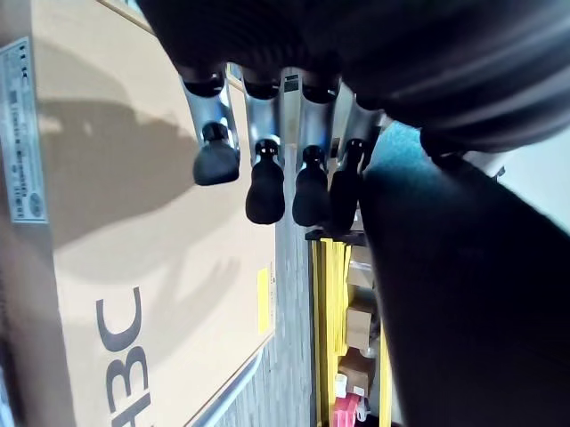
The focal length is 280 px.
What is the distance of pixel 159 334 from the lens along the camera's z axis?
0.248 m

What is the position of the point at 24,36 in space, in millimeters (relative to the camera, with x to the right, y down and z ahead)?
(-152, -111, 154)

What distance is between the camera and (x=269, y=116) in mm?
119

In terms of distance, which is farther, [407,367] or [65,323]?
[65,323]

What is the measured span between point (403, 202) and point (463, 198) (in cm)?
1.8

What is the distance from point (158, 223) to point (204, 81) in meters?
0.165

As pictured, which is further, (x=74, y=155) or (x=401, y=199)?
(x=74, y=155)

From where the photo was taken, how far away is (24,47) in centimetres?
15.5

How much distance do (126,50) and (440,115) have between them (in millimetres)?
233

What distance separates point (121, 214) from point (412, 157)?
0.203 metres

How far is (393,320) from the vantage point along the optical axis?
0.075 metres

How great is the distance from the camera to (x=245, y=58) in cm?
7.5

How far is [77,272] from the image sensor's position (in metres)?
0.187

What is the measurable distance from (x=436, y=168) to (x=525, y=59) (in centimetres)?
5.0

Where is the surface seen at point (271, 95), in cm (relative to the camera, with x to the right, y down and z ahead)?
(-0.8, -5.3, 11.0)

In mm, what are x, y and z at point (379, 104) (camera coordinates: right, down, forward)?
(22, -31, 69)

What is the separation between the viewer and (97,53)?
0.185 metres

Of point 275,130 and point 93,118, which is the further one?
point 93,118

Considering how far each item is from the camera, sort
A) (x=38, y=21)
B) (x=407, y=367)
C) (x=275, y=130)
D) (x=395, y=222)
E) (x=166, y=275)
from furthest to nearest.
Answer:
(x=166, y=275) → (x=38, y=21) → (x=275, y=130) → (x=395, y=222) → (x=407, y=367)

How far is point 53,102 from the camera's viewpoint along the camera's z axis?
0.552ft

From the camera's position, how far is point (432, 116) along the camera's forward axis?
0.211 ft

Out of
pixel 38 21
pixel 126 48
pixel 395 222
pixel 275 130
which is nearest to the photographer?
pixel 395 222

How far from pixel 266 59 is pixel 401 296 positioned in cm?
7.2
